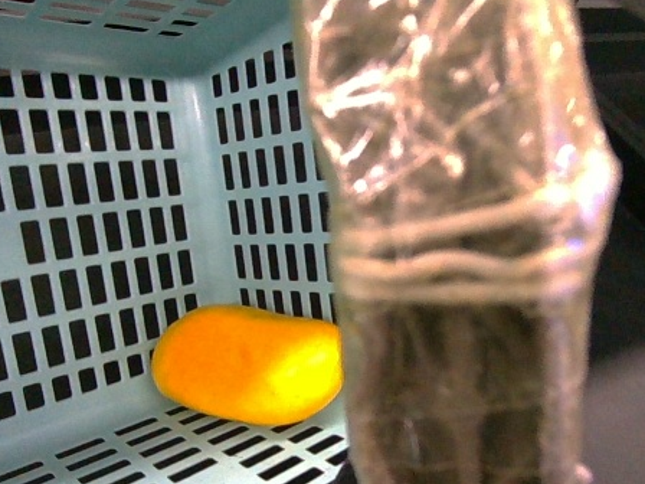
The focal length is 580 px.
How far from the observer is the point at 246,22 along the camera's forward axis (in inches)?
11.24

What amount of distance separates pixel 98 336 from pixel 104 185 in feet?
0.271

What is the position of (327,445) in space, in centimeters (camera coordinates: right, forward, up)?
(0.2, 26.2, -9.5)

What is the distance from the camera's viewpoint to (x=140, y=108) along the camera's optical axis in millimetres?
332

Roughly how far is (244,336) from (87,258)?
0.096m

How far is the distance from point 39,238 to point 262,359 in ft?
0.427

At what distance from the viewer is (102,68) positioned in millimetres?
312

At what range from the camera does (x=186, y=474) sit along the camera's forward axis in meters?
0.305

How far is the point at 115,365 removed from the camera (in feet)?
1.051

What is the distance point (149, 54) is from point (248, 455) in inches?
8.20

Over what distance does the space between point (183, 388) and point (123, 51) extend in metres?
0.184

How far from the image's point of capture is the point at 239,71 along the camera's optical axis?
1.036ft

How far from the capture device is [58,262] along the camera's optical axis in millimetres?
308

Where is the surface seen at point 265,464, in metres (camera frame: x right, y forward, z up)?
(-0.025, 0.253, -0.100)

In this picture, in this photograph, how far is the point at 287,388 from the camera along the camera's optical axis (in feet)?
0.896

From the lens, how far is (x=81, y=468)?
0.885ft

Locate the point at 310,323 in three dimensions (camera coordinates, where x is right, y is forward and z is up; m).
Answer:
(-0.006, 0.294, -0.042)

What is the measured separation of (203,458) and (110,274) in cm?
11.4
